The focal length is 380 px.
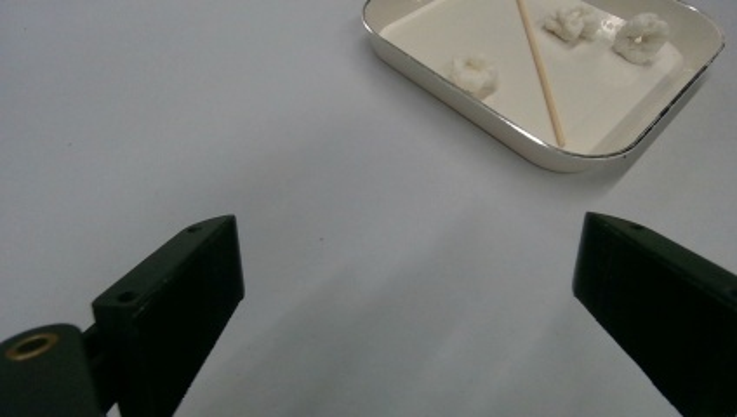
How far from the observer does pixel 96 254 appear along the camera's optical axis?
140 mm

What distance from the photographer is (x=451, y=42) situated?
21.3cm

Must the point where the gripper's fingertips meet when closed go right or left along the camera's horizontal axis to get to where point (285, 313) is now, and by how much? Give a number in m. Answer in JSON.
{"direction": "left", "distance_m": 0.038}

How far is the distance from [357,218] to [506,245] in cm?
6.0

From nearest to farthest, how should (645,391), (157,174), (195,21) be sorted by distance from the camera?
(645,391) → (157,174) → (195,21)

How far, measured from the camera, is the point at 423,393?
0.118 m

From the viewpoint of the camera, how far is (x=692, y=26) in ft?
0.679

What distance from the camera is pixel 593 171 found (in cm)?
16.8

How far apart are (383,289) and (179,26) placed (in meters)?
0.196

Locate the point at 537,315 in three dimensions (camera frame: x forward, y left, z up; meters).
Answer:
(0.132, -0.060, -0.038)

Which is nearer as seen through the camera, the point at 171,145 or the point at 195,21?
the point at 171,145

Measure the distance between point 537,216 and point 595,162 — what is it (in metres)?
0.031

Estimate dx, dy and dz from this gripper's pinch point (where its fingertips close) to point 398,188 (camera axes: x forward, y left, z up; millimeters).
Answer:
(47, -3, 16)

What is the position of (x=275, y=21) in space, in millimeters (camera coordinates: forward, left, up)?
(224, 56, 111)

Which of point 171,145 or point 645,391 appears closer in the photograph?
point 645,391

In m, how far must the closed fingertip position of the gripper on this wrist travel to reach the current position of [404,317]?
0.035

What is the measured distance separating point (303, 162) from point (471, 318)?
0.310 ft

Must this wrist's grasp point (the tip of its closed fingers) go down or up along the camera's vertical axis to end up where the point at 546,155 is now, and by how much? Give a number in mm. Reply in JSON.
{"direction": "up", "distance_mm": 29}

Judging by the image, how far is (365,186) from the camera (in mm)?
160

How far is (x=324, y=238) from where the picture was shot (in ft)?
0.481

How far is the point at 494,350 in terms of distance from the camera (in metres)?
0.126

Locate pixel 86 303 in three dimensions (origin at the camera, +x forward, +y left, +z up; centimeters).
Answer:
(13.0, 9.8, -3.3)

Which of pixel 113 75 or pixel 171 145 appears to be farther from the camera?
pixel 113 75

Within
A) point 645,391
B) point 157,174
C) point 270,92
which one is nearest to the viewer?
point 645,391

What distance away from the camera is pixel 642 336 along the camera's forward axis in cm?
7.4

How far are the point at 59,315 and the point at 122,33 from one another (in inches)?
6.49

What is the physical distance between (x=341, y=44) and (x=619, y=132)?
15.0cm
